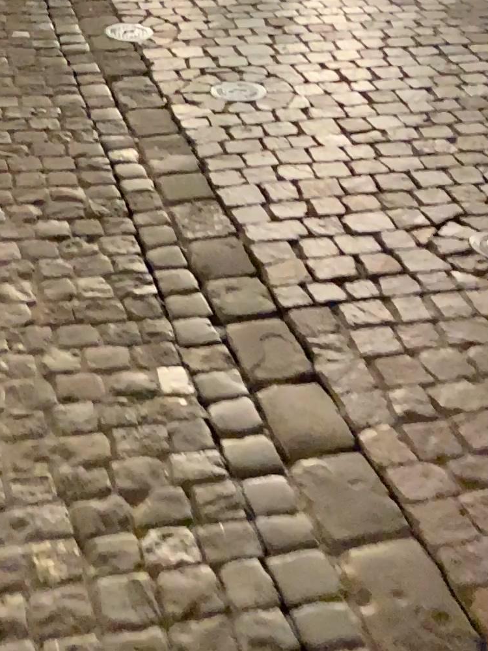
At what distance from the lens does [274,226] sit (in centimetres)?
273

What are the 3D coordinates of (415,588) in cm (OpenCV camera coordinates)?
(28, 42, 166)

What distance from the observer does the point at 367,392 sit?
6.95 ft

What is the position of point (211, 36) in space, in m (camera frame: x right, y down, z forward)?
(-0.13, -1.12, 4.06)

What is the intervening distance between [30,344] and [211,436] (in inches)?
18.8

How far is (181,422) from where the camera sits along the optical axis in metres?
2.01

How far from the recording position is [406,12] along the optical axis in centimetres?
445

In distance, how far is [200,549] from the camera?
172cm

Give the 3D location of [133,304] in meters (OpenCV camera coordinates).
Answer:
(-0.25, -0.05, 2.36)

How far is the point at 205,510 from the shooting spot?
180cm

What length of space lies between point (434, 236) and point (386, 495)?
3.43 ft

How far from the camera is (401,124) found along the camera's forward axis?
338cm

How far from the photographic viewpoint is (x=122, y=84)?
3572 mm

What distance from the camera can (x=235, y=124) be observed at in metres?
3.32
